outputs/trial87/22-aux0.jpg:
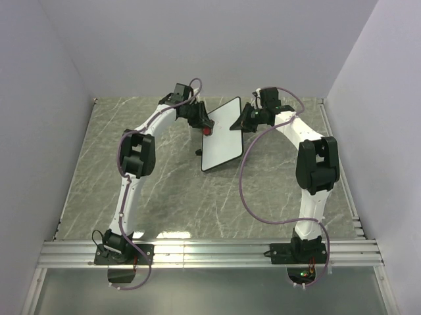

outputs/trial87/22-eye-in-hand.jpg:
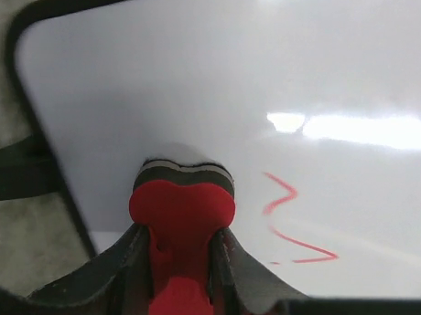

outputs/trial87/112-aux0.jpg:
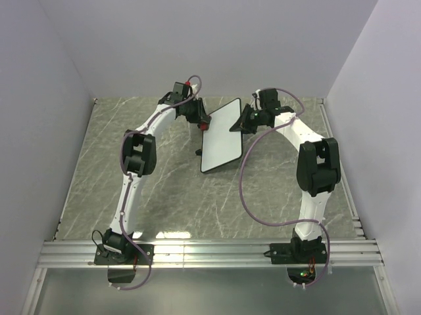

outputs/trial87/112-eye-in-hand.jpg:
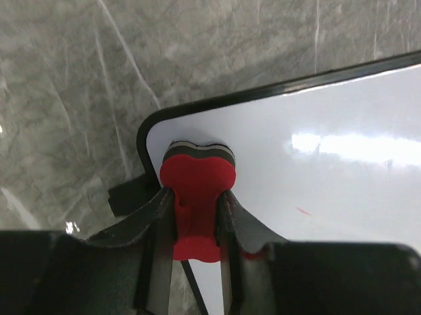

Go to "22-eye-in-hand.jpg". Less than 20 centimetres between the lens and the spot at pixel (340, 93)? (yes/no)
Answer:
Yes.
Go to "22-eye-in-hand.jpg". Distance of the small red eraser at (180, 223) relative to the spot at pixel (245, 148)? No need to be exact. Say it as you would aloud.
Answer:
Three centimetres.
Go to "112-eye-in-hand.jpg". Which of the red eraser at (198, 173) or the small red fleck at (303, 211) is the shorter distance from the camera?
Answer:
The red eraser.
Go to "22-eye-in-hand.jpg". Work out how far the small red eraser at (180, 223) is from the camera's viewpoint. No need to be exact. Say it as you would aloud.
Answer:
Twelve centimetres.
